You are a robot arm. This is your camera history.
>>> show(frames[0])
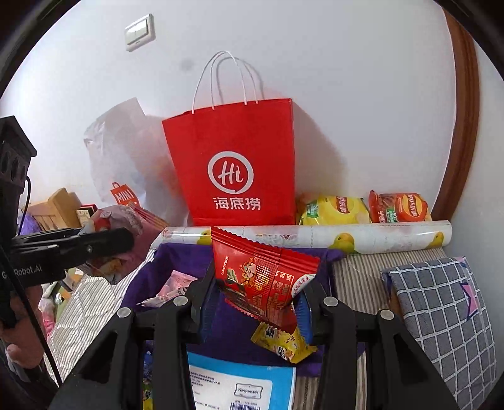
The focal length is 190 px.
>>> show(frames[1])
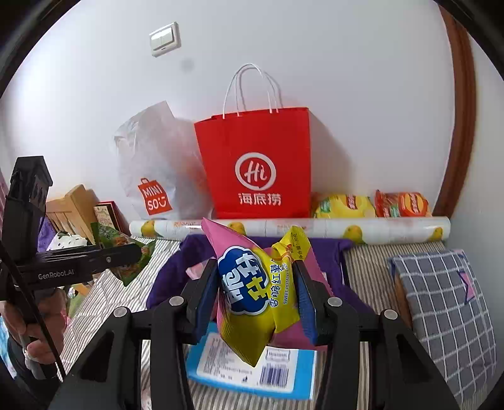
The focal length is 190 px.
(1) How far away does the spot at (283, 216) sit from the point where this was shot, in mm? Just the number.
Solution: 439
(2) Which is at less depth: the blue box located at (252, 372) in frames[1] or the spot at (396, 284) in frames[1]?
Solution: blue box located at (252, 372) in frames[1]
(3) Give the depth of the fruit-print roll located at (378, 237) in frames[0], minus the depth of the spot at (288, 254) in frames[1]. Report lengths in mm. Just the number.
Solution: 195
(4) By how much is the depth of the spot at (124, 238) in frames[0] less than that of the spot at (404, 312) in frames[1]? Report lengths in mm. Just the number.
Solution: 106
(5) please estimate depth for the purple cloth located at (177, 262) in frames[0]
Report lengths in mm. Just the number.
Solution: 367
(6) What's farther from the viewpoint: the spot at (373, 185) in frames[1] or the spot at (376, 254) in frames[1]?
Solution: spot at (373, 185) in frames[1]
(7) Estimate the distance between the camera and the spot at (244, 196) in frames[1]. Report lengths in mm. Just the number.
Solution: 433
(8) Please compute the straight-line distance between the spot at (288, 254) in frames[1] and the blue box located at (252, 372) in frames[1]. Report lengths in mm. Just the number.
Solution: 166
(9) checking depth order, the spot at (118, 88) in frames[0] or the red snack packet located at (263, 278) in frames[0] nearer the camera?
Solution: red snack packet located at (263, 278) in frames[0]
